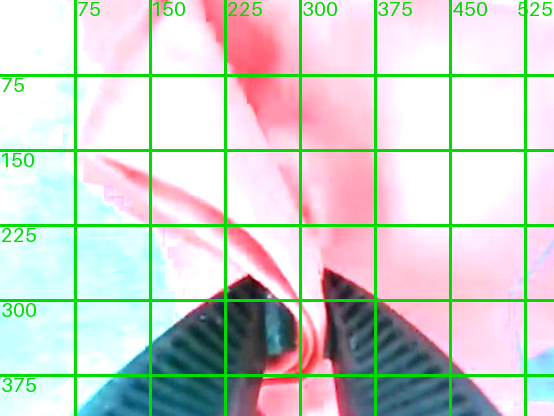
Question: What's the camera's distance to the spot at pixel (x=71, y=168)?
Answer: around 156 mm

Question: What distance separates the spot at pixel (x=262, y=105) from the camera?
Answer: around 143 mm

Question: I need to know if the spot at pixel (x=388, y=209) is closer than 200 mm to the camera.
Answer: yes

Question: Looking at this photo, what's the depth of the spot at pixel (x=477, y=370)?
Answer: around 163 mm

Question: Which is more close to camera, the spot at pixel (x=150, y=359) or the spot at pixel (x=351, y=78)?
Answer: the spot at pixel (x=150, y=359)

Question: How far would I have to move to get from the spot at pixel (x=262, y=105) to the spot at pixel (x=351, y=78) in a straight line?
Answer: around 23 mm

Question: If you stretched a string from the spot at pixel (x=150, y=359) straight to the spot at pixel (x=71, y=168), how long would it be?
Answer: around 75 mm

